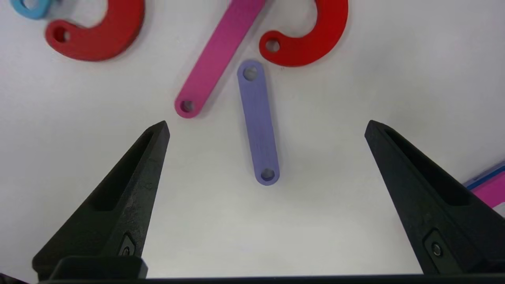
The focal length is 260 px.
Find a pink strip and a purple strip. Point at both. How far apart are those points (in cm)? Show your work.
Pink strip: pixel (221, 55), depth ≈ 16.7 cm
Purple strip: pixel (258, 122), depth ≈ 17.6 cm
Offset in the image plane ≈ 4.9 cm
Depth offset = 17.6 - 16.7 = 0.9 cm
Straight-line distance = √(offset in the image plane² + depth offset²) = √(4.9² + 0.9²) = 5.0 cm
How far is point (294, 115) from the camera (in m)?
0.18
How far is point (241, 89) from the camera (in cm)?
17.2
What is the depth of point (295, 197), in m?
0.19
